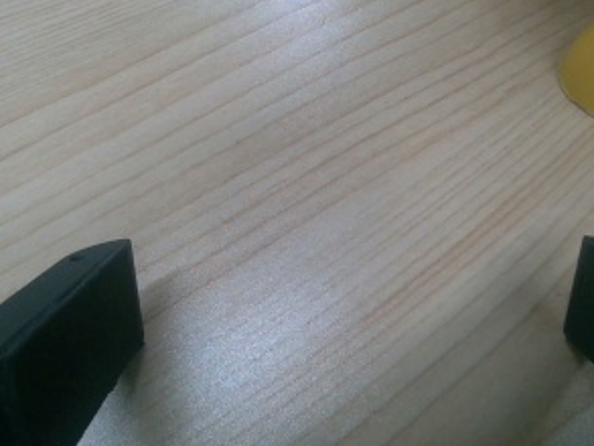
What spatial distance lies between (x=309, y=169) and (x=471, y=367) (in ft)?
0.20

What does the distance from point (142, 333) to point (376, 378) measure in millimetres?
51

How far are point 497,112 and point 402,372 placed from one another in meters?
0.08

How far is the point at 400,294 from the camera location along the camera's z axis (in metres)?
0.10

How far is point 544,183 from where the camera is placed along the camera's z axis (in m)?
0.11

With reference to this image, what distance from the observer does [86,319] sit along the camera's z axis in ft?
0.22

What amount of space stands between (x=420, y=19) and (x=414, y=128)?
0.04 meters

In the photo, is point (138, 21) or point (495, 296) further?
point (138, 21)

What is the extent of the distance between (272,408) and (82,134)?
0.287ft

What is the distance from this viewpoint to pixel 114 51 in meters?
0.14

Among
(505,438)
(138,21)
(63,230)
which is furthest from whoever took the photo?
(138,21)

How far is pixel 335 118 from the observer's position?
0.12 metres

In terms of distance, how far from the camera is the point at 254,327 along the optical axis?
0.10 metres

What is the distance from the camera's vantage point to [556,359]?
0.09 meters

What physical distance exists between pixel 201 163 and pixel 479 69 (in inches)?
3.42

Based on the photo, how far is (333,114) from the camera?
12.4 cm

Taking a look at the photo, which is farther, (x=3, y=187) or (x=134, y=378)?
(x=3, y=187)

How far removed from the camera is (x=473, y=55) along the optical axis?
0.439ft

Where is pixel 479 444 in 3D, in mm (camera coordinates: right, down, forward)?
(37, 45, 86)

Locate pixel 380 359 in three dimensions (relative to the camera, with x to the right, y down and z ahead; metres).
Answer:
(0.018, 0.029, 0.094)

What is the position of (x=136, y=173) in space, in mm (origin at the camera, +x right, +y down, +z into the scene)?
(-42, -13, 115)

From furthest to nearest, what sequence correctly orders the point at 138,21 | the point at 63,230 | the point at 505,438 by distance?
the point at 138,21 → the point at 63,230 → the point at 505,438
